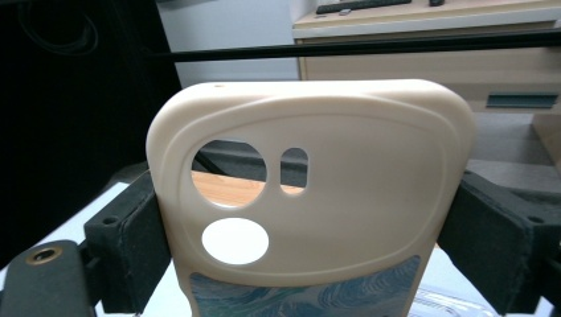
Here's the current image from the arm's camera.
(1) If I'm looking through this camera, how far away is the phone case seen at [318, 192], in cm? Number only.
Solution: 7.2
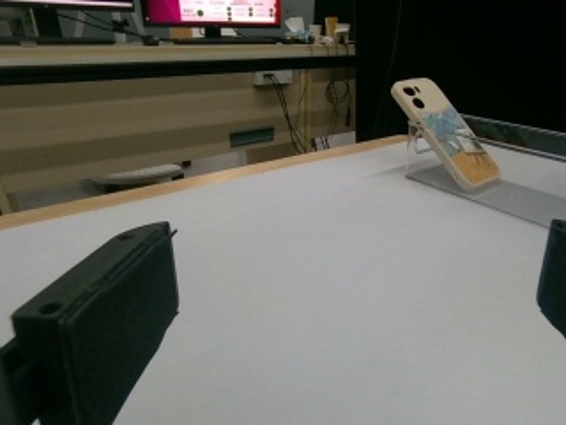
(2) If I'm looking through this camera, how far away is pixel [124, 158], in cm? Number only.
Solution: 145.5
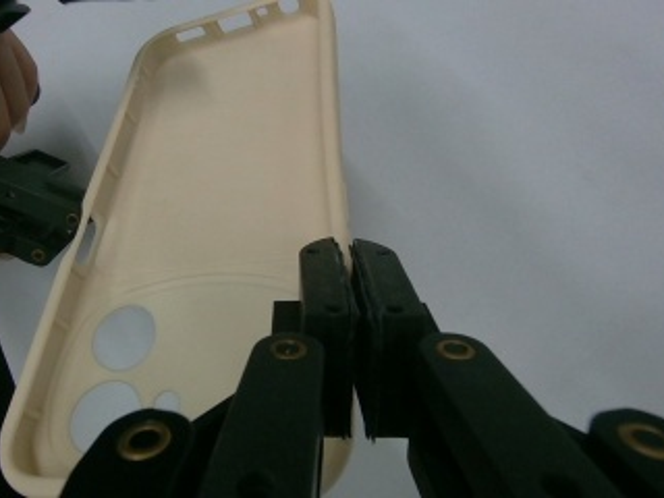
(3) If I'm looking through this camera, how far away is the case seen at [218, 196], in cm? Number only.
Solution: 14.0
